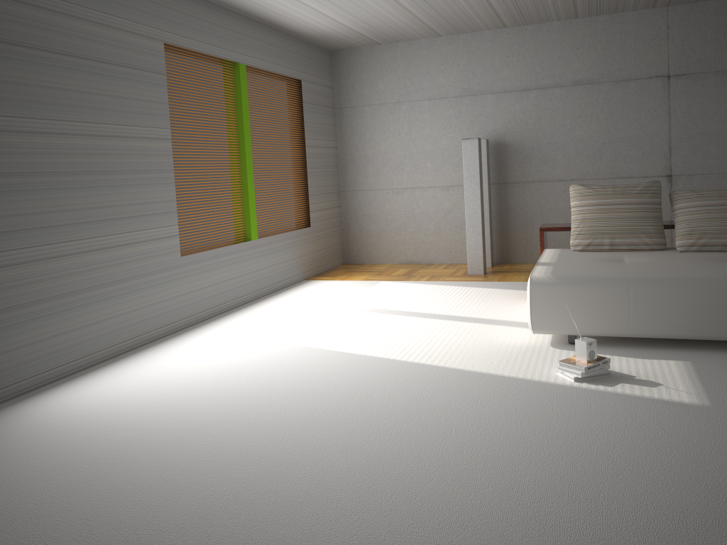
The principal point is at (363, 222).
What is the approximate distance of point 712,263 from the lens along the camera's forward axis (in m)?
4.66

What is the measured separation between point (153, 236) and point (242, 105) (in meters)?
2.05

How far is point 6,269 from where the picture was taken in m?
4.05

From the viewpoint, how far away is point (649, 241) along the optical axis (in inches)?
214

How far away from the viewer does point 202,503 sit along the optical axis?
8.56 feet

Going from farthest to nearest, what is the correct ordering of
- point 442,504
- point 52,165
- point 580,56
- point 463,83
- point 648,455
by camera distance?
1. point 463,83
2. point 580,56
3. point 52,165
4. point 648,455
5. point 442,504

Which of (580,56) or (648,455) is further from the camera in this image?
(580,56)

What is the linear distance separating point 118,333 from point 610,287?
374 centimetres

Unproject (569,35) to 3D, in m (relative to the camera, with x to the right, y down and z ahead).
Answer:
(2.63, -2.40, 8.04)

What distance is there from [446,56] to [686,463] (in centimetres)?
676

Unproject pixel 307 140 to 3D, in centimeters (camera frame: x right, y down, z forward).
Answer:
(-75, -109, 832)

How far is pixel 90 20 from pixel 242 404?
3.13 meters

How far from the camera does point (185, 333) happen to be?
18.3 feet

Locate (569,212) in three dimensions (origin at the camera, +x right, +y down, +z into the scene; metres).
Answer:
(2.70, -0.13, 8.23)

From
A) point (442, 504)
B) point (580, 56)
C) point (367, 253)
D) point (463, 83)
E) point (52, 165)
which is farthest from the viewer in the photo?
point (367, 253)

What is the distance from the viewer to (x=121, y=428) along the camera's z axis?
3.48m

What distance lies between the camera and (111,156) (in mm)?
4958

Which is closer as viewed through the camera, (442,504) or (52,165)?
(442,504)

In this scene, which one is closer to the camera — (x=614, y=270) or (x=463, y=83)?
(x=614, y=270)

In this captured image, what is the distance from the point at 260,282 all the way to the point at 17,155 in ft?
11.0

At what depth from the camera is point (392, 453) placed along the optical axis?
2971 millimetres

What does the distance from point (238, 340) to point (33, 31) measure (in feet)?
9.07

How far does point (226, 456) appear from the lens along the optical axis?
3.04 meters
